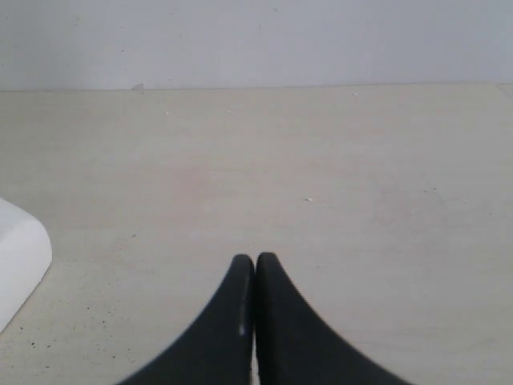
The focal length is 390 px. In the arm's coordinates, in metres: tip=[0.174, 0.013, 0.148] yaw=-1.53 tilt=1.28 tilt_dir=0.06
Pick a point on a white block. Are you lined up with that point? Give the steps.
White block: at (20, 257)
Going straight down, the gripper lands: below the picture
Offset right in the picture ≈ -0.188 m
Offset up in the picture ≈ 0.136 m
Picture right, in the arm's axes = (cos(yaw), sin(yaw)) = (cos(-1.53), sin(-1.53)) = (0.041, -0.999)
Picture up, in the arm's axes = (-sin(yaw), cos(yaw)) = (0.999, 0.041)
Move = offset right · picture right + offset up · picture up = -0.188 · (0.041, -0.999) + 0.136 · (0.999, 0.041) = (0.128, 0.193) m
Target = tip + move = (0.174, 0.013) + (0.128, 0.193) = (0.302, 0.206) m
Distance to move = √(0.128² + 0.193²) = 0.232 m
Lined up (within 0.02 m)? 0.232 ≥ 0.02, so no
